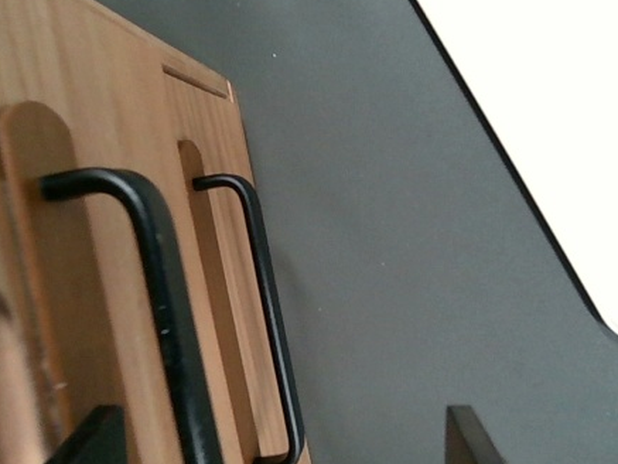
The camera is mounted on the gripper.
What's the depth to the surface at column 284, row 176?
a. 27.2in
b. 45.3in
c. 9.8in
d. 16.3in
d
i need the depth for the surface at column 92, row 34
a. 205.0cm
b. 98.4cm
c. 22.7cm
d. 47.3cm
c
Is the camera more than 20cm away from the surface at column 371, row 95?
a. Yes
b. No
a
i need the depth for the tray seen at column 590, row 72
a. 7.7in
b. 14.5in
b
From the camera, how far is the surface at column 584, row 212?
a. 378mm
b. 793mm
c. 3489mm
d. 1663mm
a
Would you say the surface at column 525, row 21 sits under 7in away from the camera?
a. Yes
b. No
b
